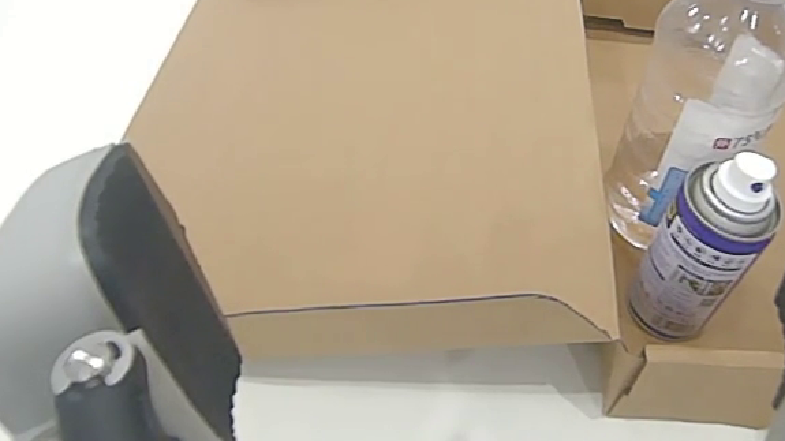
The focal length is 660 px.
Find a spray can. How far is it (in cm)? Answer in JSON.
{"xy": [724, 216], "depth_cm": 26.5}
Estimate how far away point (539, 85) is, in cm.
36.3
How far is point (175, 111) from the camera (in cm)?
38.7
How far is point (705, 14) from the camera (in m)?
0.274
